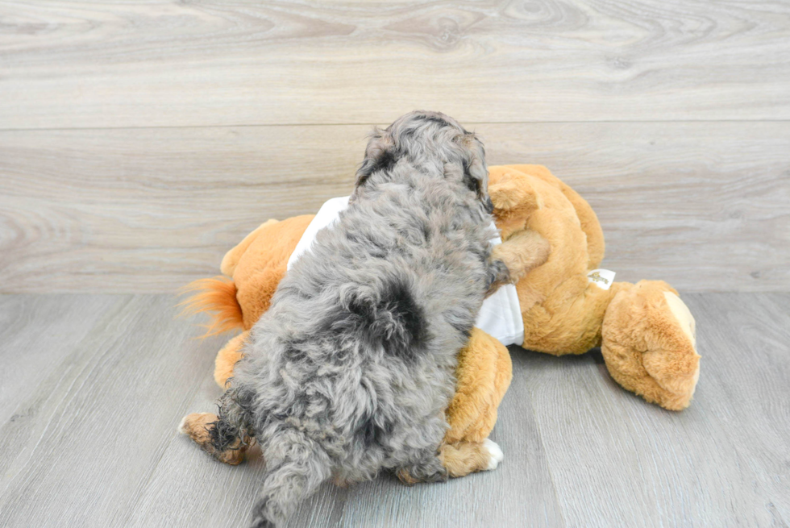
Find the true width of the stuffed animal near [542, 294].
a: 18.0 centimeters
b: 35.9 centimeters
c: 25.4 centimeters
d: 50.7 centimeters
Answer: c
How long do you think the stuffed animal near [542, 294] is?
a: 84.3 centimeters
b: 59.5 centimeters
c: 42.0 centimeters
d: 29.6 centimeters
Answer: c
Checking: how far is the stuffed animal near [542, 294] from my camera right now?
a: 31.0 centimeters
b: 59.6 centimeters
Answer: b
